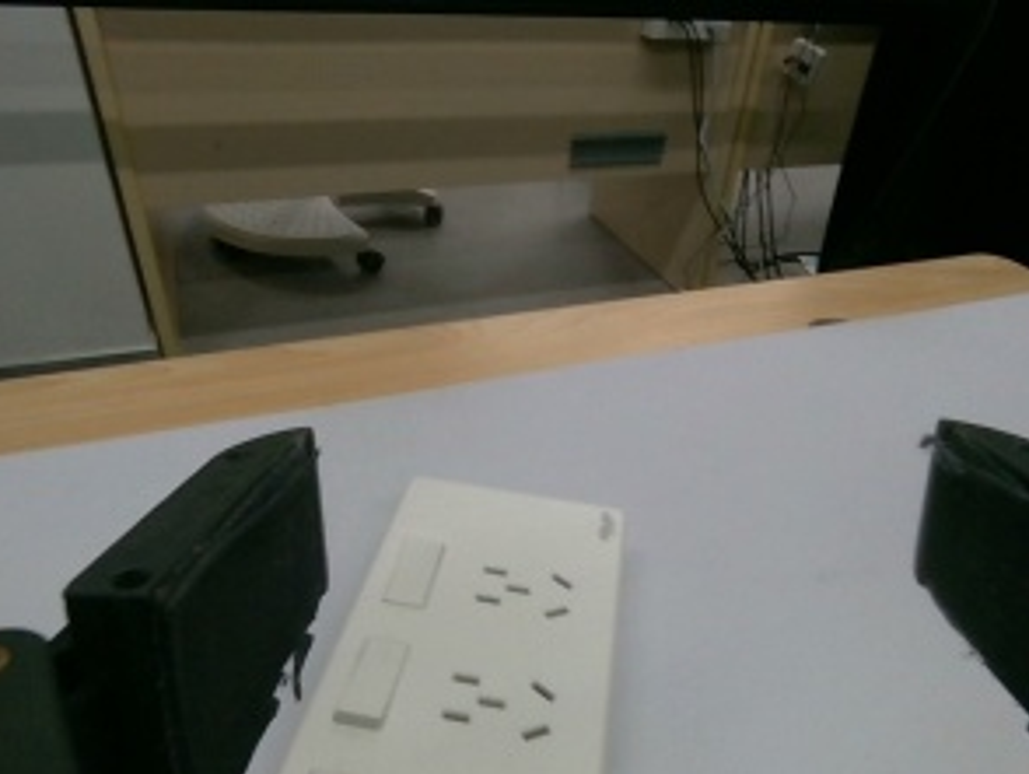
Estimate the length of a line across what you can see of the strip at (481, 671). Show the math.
Real size: about 8.5 cm
Opposite edges: (332, 658), (611, 683)
Apparent size = sqrt((611 - 332)^2 + (683 - 658)^2) = 280 px
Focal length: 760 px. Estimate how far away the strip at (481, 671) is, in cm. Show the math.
Depth = focal length * real size / apparent size = 760 * 8.5 / 280 = 23.1 cm
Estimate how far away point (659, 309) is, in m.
0.523
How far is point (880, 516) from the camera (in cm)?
34.0
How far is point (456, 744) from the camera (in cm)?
21.2
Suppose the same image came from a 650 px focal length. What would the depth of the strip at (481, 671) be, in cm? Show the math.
Depth = focal length * real size / apparent size = 650 * 8.5 / 280 = 19.7 cm
